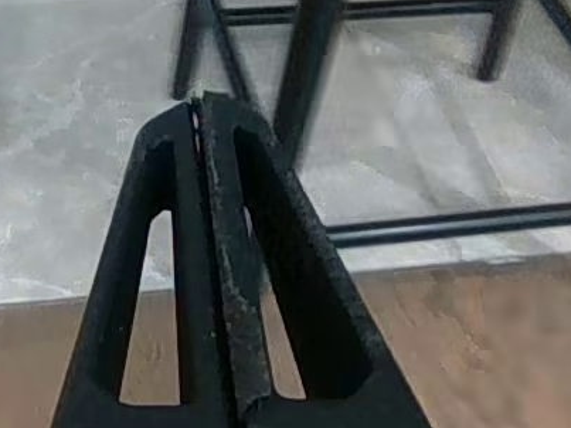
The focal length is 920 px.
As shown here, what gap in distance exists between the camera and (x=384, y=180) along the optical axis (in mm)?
1103

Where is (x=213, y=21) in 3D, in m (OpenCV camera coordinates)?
(-0.080, -0.208, 0.985)

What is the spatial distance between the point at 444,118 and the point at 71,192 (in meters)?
0.478

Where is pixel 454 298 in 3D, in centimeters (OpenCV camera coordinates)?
(16.8, 8.6, 99.6)

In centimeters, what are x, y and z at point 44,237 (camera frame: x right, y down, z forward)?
(-26.5, 2.6, 98.0)

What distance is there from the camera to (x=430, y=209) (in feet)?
3.549

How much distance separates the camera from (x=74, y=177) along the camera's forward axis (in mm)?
1047

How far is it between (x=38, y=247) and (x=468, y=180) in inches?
19.89

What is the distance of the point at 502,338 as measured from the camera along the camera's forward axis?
3.179 feet

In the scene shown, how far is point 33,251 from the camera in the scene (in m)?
0.966

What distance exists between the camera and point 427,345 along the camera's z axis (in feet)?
3.122

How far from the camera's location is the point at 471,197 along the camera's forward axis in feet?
3.611

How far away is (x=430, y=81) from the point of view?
1.245 meters

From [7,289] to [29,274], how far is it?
0.097ft

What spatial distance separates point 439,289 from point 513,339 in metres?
0.085

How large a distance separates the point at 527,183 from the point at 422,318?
25.4 cm

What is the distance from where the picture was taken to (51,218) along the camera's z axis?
1.001 meters
